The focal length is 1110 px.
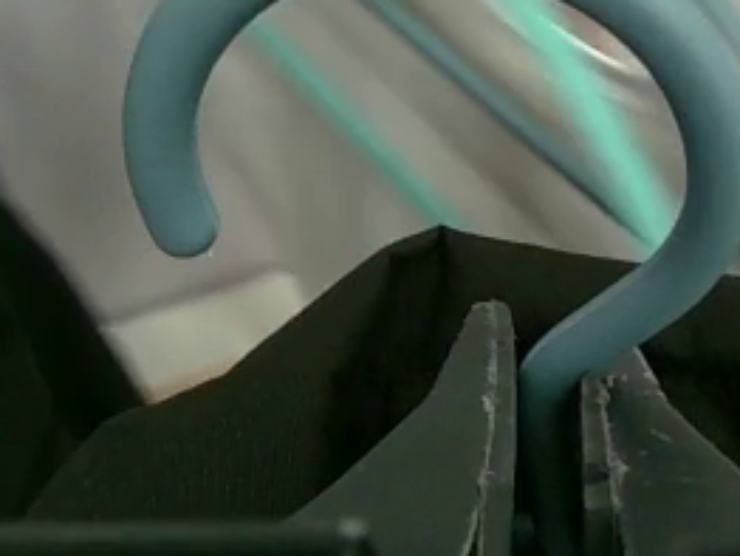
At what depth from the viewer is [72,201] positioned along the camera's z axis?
690 millimetres

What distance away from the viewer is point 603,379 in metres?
0.115

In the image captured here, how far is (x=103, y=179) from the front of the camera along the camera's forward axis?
689 millimetres

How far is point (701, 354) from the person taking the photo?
0.159 meters

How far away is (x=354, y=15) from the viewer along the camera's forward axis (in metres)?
0.449

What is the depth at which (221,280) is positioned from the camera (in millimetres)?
796

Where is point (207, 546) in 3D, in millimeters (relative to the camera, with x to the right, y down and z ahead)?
(-5, 9, 41)

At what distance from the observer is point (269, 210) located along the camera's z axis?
0.599 metres

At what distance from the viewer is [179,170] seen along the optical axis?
0.108 metres

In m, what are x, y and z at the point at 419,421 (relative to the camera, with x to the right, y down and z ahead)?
(0.005, 0.013, 0.104)

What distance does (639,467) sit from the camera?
0.293 ft
